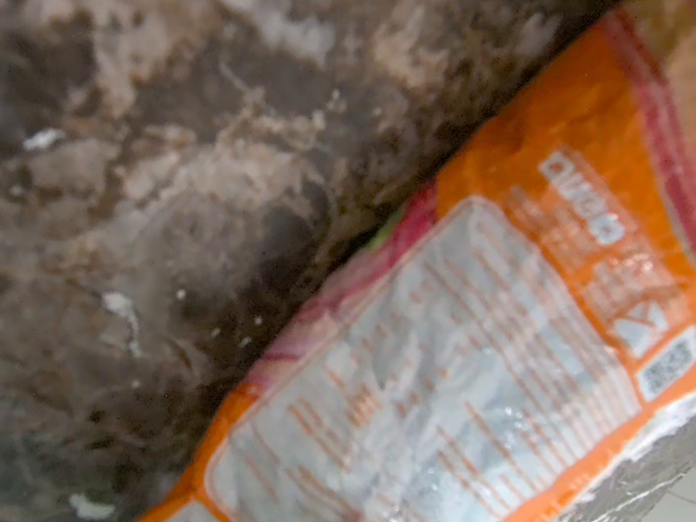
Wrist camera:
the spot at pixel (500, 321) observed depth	9 centimetres
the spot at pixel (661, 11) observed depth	8 centimetres
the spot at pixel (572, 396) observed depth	10 centimetres
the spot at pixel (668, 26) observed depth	8 centimetres
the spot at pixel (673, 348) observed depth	10 centimetres
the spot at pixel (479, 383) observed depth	9 centimetres
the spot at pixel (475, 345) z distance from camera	9 centimetres
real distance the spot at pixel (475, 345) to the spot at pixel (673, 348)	3 centimetres
